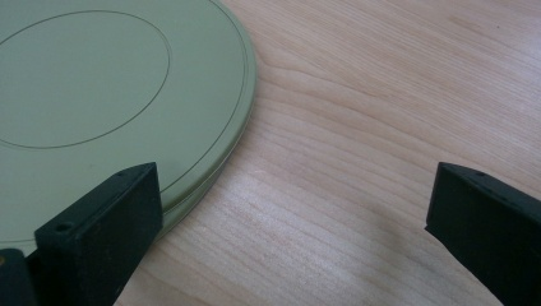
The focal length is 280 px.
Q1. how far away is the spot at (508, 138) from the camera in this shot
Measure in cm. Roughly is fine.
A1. ~13 centimetres

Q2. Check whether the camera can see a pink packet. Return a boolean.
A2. False

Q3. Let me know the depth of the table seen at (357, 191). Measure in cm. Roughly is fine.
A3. ~12 centimetres

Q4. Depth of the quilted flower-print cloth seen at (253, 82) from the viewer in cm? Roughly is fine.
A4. Not in view

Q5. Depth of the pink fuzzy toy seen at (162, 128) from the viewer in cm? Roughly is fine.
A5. No pink fuzzy toy visible

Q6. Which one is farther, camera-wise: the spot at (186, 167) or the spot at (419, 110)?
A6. The spot at (419, 110)

